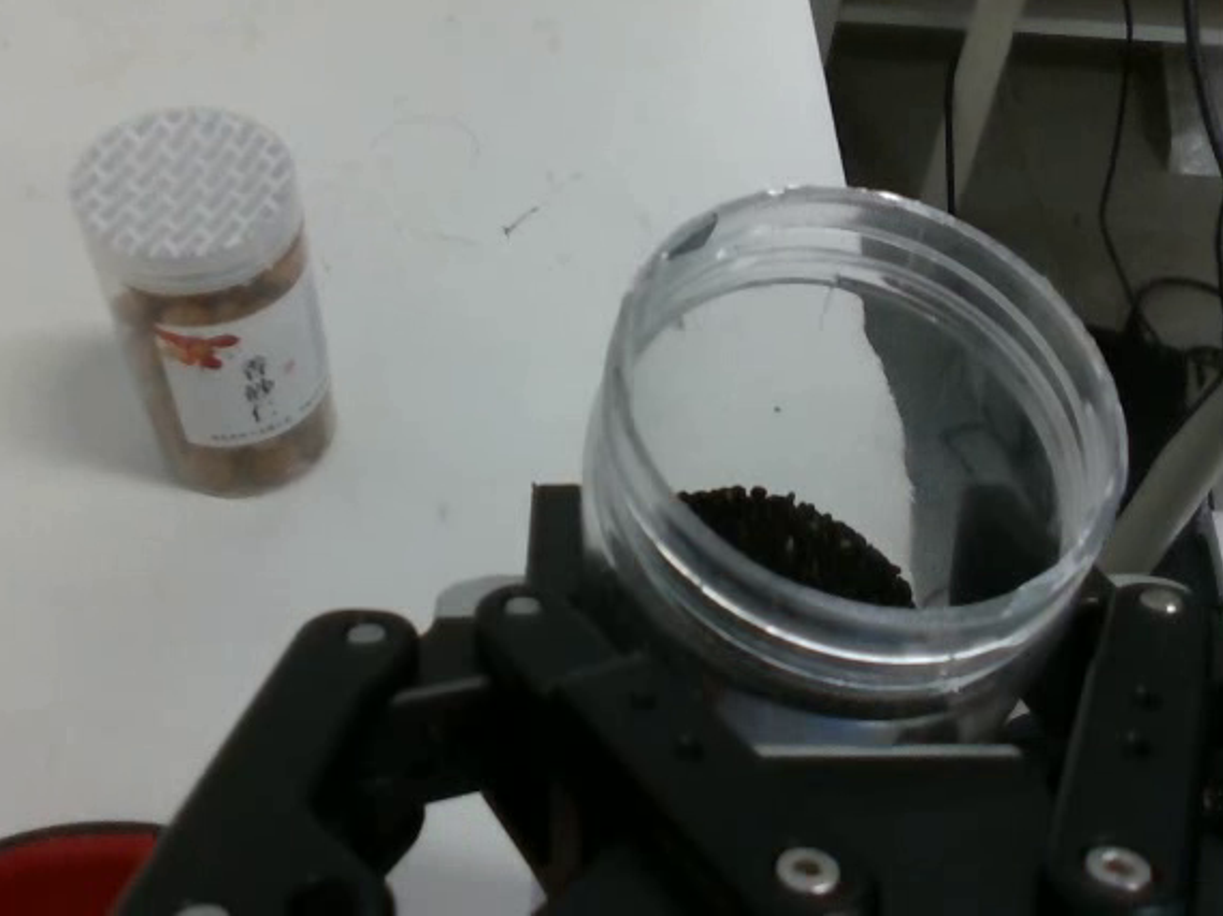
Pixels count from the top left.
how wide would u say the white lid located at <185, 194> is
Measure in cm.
6.1 cm
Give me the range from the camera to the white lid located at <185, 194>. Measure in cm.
37.8 cm
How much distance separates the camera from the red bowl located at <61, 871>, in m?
0.318 m
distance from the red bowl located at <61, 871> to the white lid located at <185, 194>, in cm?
18.5 cm
